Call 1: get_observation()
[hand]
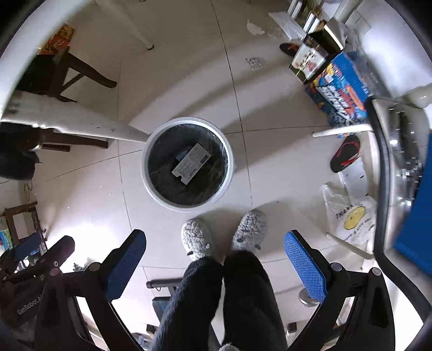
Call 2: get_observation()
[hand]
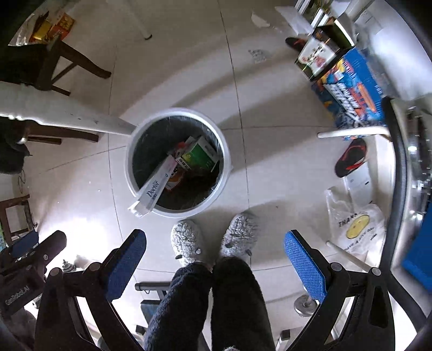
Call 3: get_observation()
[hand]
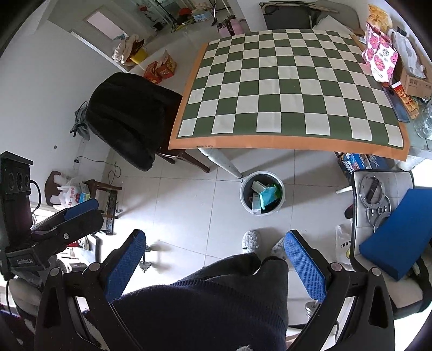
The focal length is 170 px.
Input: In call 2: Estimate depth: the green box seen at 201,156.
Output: 441 millimetres
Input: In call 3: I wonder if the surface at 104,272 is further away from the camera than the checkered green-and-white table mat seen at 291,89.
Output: no
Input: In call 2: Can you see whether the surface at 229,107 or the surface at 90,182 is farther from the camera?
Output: the surface at 90,182
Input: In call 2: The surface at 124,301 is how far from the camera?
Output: 749 millimetres
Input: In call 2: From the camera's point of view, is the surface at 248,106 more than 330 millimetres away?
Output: yes
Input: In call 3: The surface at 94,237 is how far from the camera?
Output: 1867 millimetres
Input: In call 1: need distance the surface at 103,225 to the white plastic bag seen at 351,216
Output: 1249 millimetres
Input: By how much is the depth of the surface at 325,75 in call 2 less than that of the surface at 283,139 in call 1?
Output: 228 millimetres
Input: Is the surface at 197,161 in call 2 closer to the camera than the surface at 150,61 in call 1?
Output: yes
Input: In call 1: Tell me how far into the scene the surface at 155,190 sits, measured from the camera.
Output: 436 millimetres
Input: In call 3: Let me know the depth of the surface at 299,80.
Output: 440 millimetres
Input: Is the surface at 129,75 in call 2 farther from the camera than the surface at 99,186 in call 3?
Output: no
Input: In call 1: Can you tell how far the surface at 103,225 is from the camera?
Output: 765 millimetres
